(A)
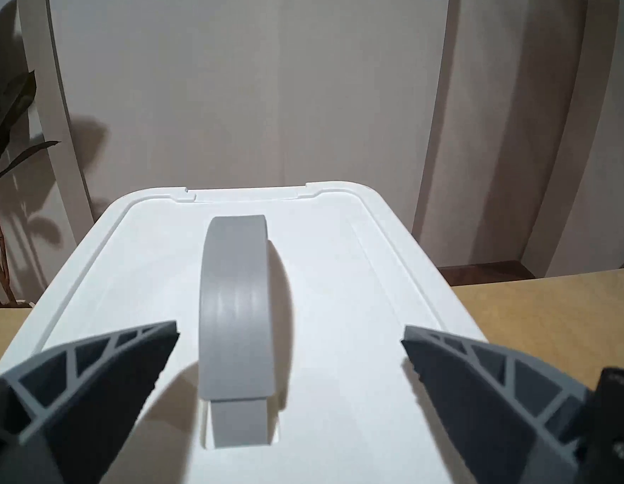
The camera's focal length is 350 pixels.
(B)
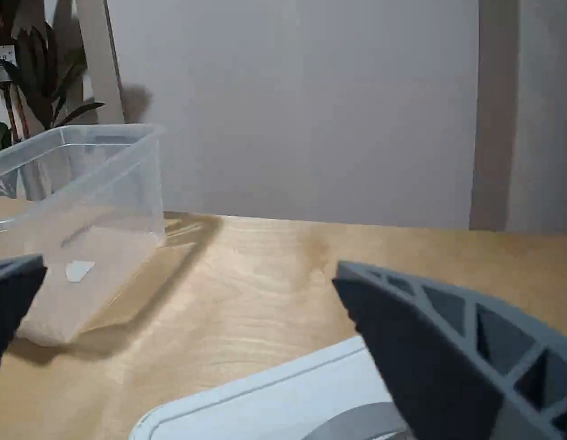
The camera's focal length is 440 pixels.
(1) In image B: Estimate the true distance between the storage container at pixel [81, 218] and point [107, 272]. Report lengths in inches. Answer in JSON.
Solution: {"estimate_in": 3.6}
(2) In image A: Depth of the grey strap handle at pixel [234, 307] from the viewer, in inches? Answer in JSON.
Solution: {"estimate_in": 4.5}
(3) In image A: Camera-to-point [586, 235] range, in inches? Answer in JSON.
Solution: {"estimate_in": 62.2}
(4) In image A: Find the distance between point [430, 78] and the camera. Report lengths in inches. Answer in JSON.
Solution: {"estimate_in": 43.1}
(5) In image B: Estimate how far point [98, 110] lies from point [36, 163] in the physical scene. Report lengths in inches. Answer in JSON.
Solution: {"estimate_in": 43.0}
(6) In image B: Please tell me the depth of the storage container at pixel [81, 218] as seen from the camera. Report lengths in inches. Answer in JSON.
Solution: {"estimate_in": 16.2}
